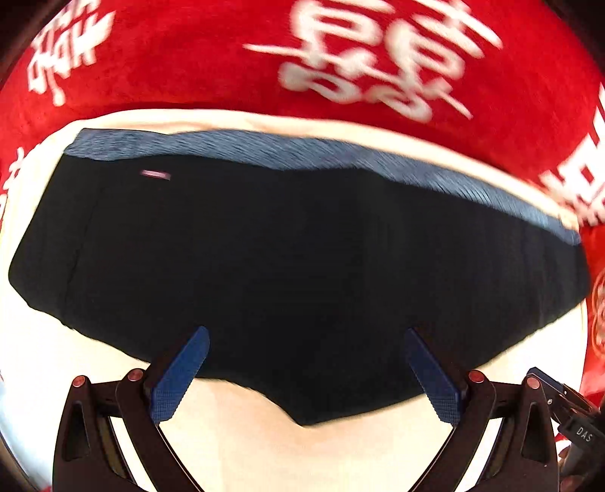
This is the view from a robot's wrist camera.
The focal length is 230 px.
Operator: How far does point (207, 293) sit from point (277, 264) in cm? Format: JSON
Robot: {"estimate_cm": 4.2}
Operator: From this vantage point, how far off is point (179, 217) in cm? Format: JSON
Robot: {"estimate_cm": 12.8}
Operator: What's the distance to point (113, 274) from the camera position in cm? Format: JSON
Robot: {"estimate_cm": 11.3}
Operator: Please report the distance between the lens and point (277, 264). I need it in cm. Format: JSON
Robot: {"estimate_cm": 12.8}
